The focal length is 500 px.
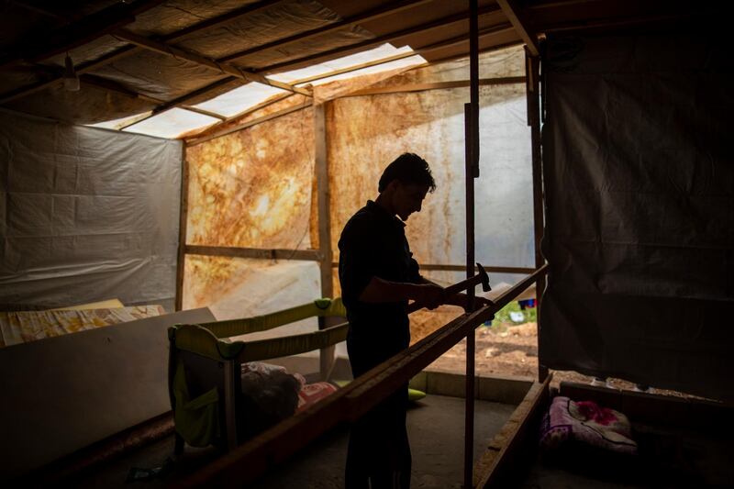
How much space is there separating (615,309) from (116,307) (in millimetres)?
5547

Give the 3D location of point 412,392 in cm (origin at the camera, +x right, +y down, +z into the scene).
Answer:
(43, 141, 473)

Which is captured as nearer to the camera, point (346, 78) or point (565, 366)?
point (565, 366)

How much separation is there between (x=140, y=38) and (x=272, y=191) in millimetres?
2694

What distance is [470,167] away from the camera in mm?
2445

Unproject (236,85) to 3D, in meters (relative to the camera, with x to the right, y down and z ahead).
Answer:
(-1.28, -1.55, 4.84)

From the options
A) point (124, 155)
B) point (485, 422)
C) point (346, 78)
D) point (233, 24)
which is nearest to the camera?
point (233, 24)

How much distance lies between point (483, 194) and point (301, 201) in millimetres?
2149

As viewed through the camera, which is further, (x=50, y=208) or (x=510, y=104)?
(x=50, y=208)

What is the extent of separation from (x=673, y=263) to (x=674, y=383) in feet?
2.87

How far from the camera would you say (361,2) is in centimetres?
327

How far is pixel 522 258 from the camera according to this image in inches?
186

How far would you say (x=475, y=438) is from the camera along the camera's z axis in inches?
156

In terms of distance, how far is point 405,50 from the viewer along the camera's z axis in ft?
14.9

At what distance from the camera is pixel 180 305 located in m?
7.18

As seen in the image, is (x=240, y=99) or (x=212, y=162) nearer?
(x=240, y=99)

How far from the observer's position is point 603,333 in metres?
3.79

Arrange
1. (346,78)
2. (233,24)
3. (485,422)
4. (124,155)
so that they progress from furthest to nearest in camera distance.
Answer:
(124,155) > (346,78) > (485,422) > (233,24)

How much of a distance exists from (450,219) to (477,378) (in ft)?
5.19

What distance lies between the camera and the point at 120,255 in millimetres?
6539

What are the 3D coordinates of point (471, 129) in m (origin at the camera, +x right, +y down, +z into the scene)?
(0.52, -0.57, 2.46)

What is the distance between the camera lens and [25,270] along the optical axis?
558 centimetres

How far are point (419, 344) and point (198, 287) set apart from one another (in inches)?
226
